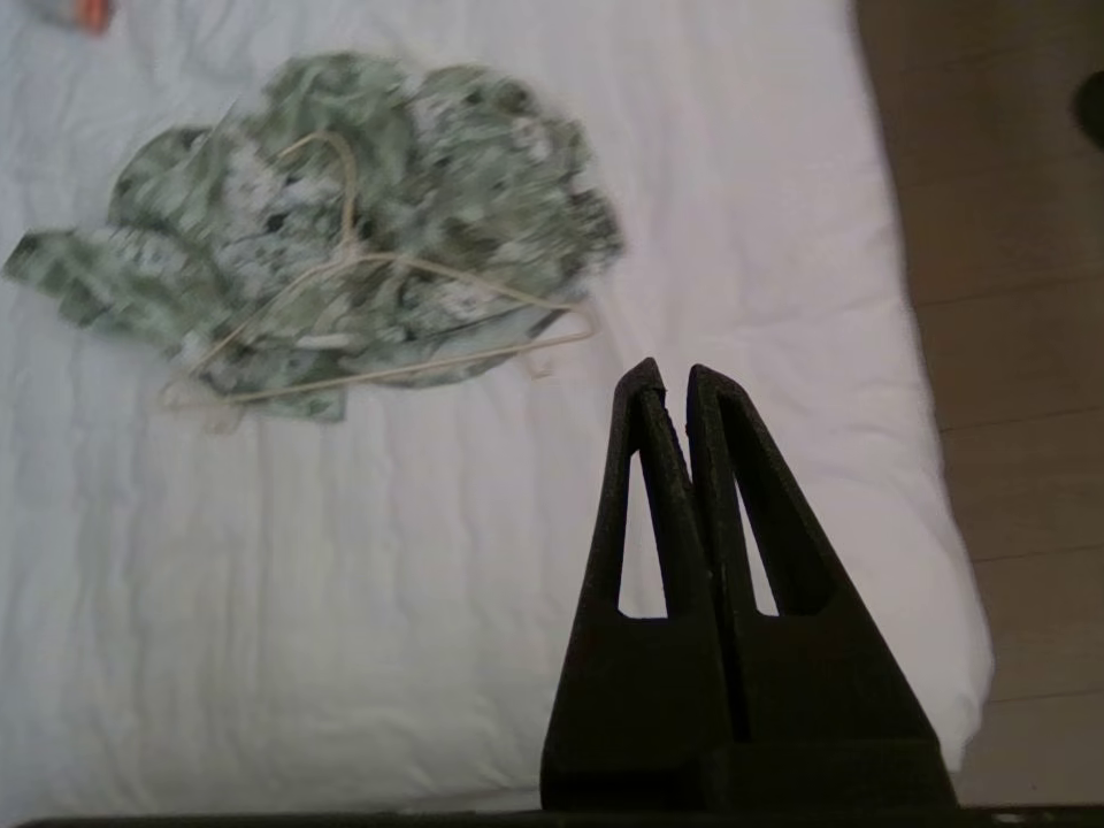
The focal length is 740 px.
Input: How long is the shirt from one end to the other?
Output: around 20 inches
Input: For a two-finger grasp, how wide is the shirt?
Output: around 10 inches
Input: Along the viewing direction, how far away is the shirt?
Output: around 25 inches
